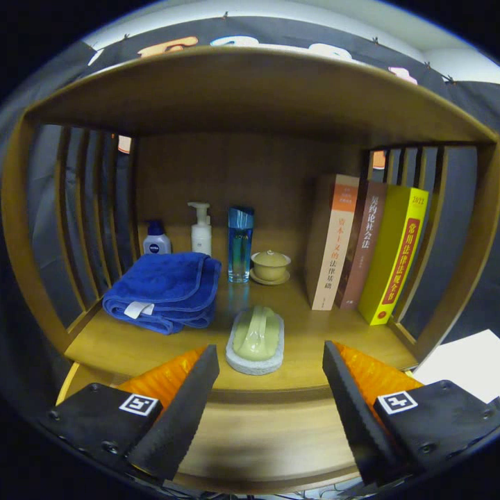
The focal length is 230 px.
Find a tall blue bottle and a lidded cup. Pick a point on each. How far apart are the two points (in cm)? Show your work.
Tall blue bottle: at (239, 244), depth ≈ 47.0 cm
Lidded cup: at (270, 265), depth ≈ 46.6 cm
Offset across the image ≈ 8.3 cm
Depth offset = 47.0 − 46.6 = 0.4 cm
Straight-line distance = √(offset across the image² + depth offset²) = √(8.3² + 0.4²) = 8.3 cm
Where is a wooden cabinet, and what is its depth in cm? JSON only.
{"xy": [248, 90], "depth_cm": 19.2}
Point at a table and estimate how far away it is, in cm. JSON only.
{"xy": [305, 333], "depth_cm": 35.0}
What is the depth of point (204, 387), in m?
0.104
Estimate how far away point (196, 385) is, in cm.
9.4
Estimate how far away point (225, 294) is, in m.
0.448
